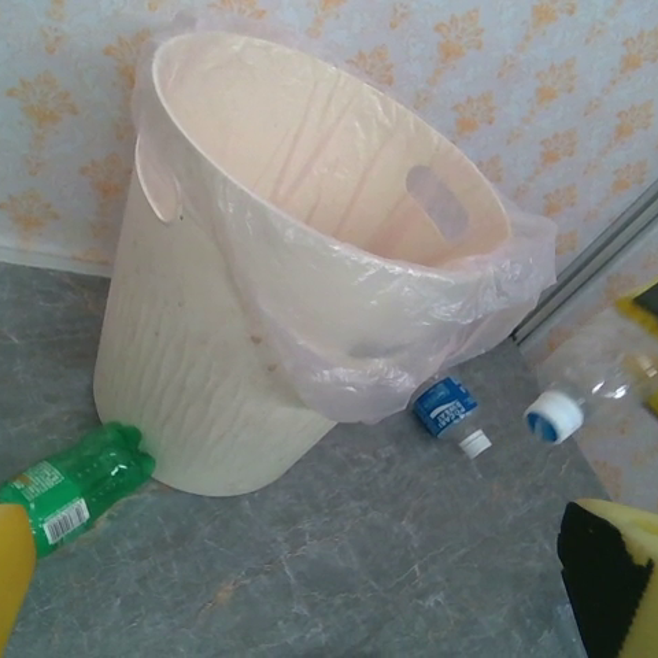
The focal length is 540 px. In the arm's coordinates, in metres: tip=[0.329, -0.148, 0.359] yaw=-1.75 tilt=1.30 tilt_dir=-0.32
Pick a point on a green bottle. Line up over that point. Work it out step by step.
Green bottle: pixel (74, 487)
Where the gripper would land: below the image
Gap right in the image: about -0.029 m
Gap up in the image: about 0.152 m
Image right, in the arm's axes = (cos(yaw), sin(yaw)) = (cos(-1.75), sin(-1.75)) = (-0.178, -0.984)
Image up, in the arm's axes = (-sin(yaw), cos(yaw)) = (0.984, -0.178)
Move = gap right * image right + gap up * image up = -0.029 * (-0.178, -0.984) + 0.152 * (0.984, -0.178) = (0.155, 0.001) m
New position = tip + move = (0.329, -0.148) + (0.155, 0.001) = (0.484, -0.147) m
Length of the move = sqrt(0.155^2 + 0.001^2) = 0.155 m
Lined up before the move (within 0.02 m)? 0.155 >= 0.02, so no
